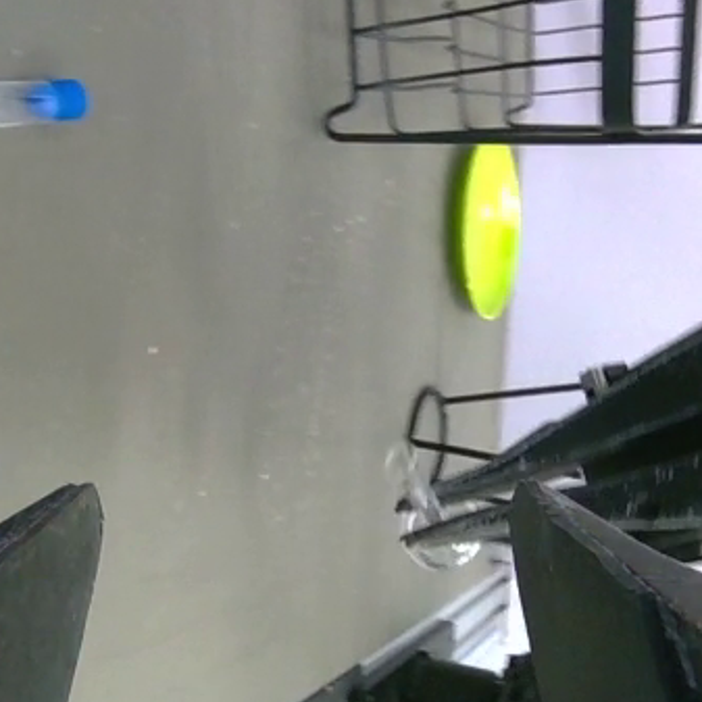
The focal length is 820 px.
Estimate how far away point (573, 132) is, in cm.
36.8
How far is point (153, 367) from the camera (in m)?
0.323
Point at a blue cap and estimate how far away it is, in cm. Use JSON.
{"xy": [57, 98], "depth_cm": 25.3}
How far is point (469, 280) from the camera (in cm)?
63.6
